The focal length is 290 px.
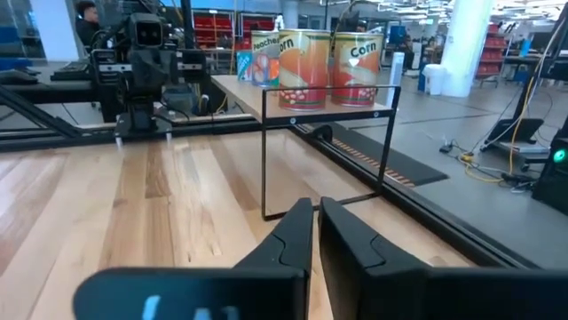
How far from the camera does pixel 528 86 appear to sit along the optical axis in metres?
2.604

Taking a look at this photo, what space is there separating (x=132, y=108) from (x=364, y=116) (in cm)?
52.3

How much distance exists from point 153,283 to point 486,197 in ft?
8.772

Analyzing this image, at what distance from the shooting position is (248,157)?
0.598m

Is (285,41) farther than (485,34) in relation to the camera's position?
No

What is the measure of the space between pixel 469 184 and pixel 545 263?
0.937 meters

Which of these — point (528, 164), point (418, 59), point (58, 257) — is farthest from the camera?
point (418, 59)

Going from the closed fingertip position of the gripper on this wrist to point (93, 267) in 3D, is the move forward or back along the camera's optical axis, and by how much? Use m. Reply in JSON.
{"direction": "forward", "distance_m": 0.201}

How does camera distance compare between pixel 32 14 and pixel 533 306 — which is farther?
pixel 32 14

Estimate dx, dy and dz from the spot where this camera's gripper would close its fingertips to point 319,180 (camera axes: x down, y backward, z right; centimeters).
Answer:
(1.1, -40.9, 5.0)

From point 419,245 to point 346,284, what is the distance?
33.4 centimetres

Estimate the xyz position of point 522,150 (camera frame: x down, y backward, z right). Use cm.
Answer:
(-12.2, -270.0, 223.2)

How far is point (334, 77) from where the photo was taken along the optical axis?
417 millimetres

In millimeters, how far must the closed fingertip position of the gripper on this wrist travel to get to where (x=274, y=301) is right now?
76

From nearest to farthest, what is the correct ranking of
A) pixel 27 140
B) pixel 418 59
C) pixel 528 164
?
pixel 27 140
pixel 528 164
pixel 418 59

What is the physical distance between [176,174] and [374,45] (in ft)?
1.273

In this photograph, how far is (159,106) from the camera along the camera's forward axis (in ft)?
2.452

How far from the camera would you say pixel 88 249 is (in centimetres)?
33.4

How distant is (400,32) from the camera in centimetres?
456.7

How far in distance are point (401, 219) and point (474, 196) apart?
2.223 metres

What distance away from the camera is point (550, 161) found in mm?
2133

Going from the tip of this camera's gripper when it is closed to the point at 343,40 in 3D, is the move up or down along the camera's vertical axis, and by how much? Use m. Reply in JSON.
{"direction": "up", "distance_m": 0.186}

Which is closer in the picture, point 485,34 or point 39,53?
point 39,53

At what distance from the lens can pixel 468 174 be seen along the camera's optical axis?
100.80 inches

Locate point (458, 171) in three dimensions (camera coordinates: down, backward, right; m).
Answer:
(0.069, -2.611, 1.567)

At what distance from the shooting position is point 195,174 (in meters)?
0.521

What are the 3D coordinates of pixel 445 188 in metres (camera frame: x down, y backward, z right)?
(0.198, -2.319, 1.290)
